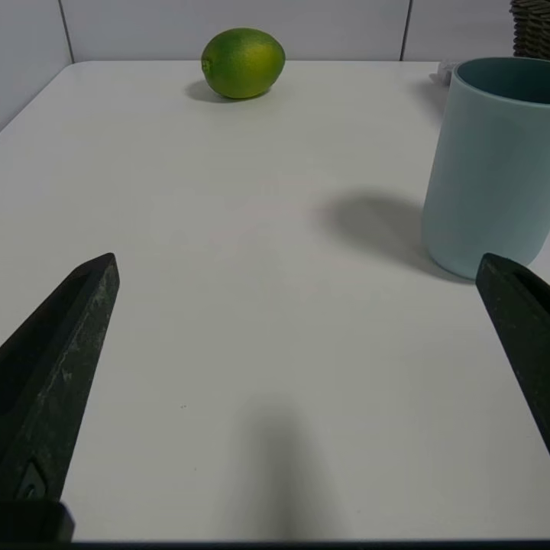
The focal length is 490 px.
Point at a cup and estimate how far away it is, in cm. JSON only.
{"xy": [527, 104], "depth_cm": 20.6}
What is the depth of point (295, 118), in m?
0.46
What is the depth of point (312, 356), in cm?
24.2
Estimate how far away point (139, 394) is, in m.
0.23
